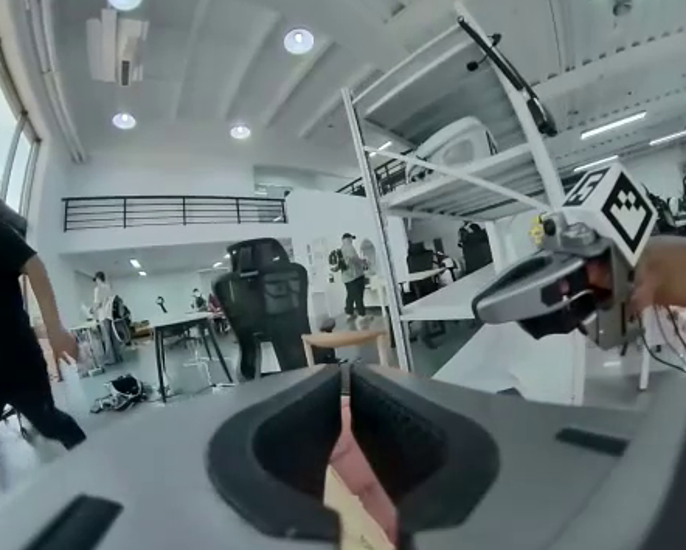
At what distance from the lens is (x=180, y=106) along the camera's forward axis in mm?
4551

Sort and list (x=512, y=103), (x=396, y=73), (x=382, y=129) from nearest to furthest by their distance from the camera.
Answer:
(x=512, y=103) → (x=396, y=73) → (x=382, y=129)

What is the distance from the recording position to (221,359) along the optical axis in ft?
7.27

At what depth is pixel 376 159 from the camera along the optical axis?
708.6 cm

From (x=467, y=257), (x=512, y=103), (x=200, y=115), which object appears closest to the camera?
(x=512, y=103)

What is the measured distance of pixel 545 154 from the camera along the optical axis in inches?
16.95

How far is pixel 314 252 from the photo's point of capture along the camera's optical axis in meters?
5.64

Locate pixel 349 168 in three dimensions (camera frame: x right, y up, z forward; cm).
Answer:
(28.5, 423.8, 870.2)

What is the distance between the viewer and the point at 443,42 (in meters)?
0.54

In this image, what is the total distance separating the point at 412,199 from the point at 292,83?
6.13m

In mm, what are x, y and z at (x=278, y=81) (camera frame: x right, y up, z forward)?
(-1681, 4940, 4707)

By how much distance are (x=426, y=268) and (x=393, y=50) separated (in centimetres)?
275.7

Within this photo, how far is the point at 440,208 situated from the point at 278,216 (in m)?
6.48

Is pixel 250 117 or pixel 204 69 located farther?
pixel 250 117

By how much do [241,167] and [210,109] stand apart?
1920 millimetres

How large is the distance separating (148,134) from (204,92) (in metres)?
1.93

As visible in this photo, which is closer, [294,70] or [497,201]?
[497,201]

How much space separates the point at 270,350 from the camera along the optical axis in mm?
1159

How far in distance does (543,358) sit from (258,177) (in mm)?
7874

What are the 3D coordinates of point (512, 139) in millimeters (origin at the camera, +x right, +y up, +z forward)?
(1155, 883, 1206)

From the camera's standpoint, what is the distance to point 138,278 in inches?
233.21

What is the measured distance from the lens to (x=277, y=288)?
1139 millimetres

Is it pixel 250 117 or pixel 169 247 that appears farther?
pixel 250 117
